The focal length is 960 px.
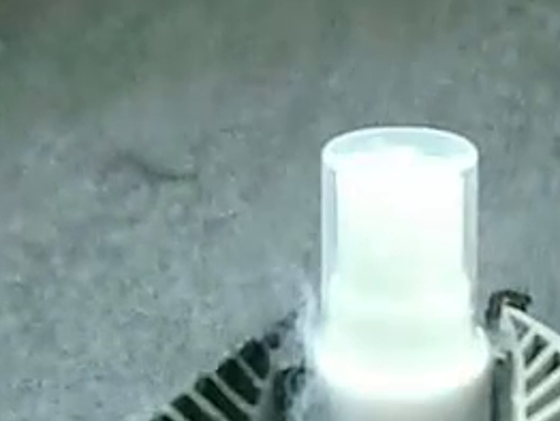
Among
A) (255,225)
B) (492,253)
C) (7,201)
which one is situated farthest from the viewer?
(7,201)

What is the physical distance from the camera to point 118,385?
1.053ft

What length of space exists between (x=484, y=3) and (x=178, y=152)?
0.12 m

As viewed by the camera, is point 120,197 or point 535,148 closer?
point 535,148

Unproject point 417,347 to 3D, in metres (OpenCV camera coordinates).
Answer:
(0.017, 0.017, 0.116)

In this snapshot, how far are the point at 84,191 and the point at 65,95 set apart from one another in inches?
1.68

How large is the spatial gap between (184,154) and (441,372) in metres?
0.24

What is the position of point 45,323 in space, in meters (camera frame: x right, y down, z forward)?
(-0.079, 0.038, 0.336)

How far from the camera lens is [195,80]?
0.36 metres

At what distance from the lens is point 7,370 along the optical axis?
0.33 m

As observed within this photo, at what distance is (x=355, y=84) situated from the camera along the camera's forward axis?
34.5 centimetres

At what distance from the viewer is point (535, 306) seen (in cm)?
29.9

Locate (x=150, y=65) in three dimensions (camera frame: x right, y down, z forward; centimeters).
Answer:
(-4.9, -5.5, 36.9)

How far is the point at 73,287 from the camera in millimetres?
339

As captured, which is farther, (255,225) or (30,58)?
(30,58)

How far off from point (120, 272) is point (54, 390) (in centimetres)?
4.4

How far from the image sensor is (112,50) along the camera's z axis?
37.6 cm

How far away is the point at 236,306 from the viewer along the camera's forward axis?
0.32 meters

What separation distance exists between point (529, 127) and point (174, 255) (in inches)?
5.08

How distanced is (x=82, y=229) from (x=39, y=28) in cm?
9.1

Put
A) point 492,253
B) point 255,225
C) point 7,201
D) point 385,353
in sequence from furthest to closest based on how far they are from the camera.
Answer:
point 7,201 → point 255,225 → point 492,253 → point 385,353

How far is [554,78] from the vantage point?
12.91 inches
